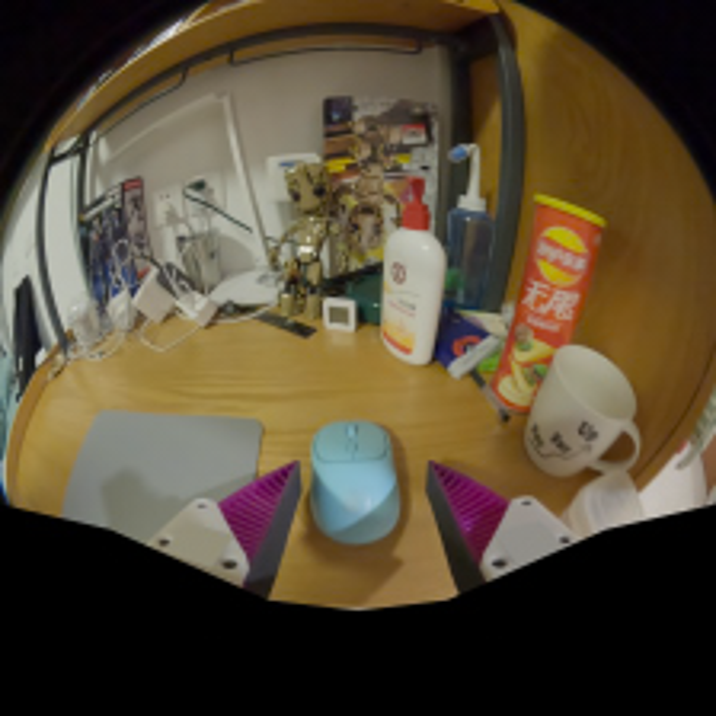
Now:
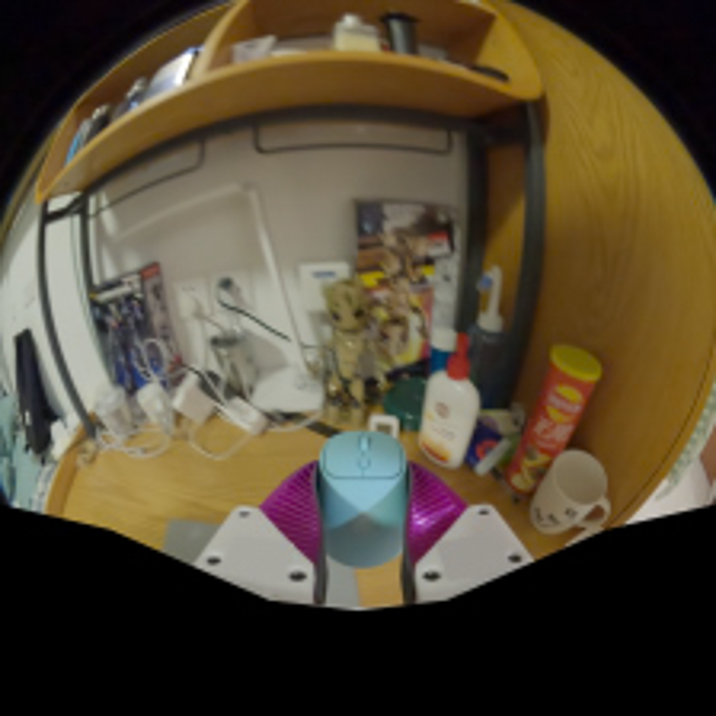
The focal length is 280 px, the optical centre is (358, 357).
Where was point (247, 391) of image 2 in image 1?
[207, 288]
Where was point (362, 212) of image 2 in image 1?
[331, 103]
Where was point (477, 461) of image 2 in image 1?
[453, 359]
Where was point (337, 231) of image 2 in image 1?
[310, 129]
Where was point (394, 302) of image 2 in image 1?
[365, 188]
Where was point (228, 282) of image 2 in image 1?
[201, 185]
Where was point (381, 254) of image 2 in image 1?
[350, 140]
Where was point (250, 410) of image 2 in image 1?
[201, 300]
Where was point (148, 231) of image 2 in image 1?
[135, 153]
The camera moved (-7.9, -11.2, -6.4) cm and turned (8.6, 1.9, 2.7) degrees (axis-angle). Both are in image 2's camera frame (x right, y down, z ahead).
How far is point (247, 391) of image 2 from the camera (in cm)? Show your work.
Match in image 1: (207, 288)
Lens distortion: too large to triangulate
Depth ~ 51.6 cm
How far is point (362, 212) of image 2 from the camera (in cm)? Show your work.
Match in image 1: (331, 103)
Lens distortion: too large to triangulate
Depth ~ 41.5 cm
